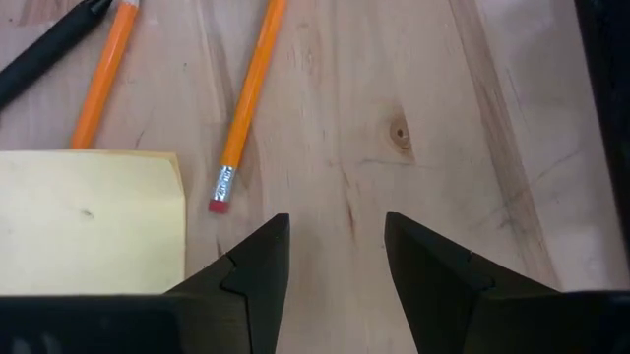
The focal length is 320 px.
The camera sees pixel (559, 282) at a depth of 0.123 metres.
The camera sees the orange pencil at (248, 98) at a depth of 0.137 metres.
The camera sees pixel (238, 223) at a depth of 0.132 metres.
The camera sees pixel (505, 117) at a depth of 0.136 metres.
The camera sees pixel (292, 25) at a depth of 0.149 metres.
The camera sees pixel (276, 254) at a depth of 0.079 metres.
